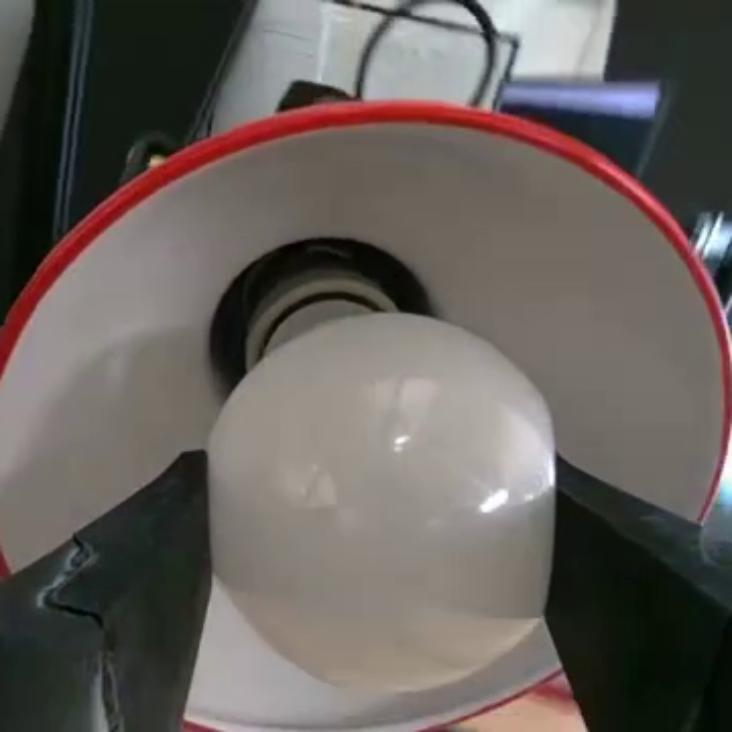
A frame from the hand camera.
Query: Dragging both straight at the camera, does the socket reach it before the white lightbulb?
Result: no
Query: With y pointing up, when moving the mouse from the socket to the white lightbulb, is the vertical offset positive or negative?
Result: negative
Query: Compared with the socket, does the white lightbulb have more room between it and the photo's top edge?
Result: yes
